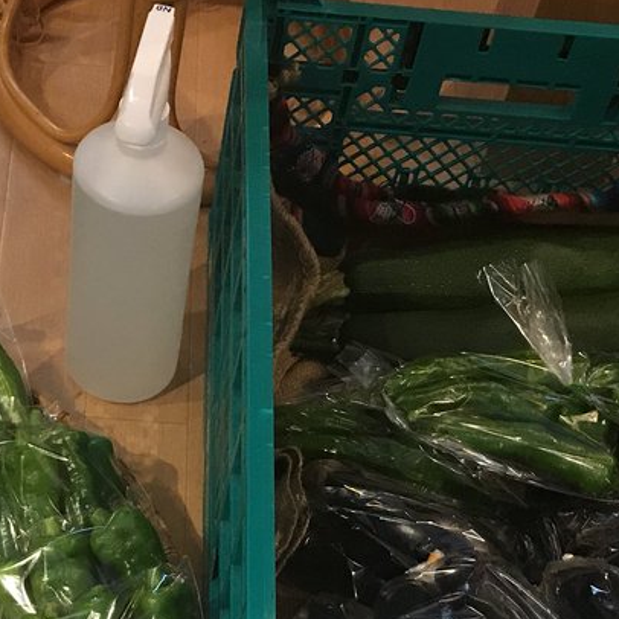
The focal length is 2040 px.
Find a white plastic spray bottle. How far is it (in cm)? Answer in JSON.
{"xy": [133, 235], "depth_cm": 113.2}
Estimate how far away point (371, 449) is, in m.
1.074
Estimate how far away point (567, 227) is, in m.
1.215
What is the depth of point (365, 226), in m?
1.220
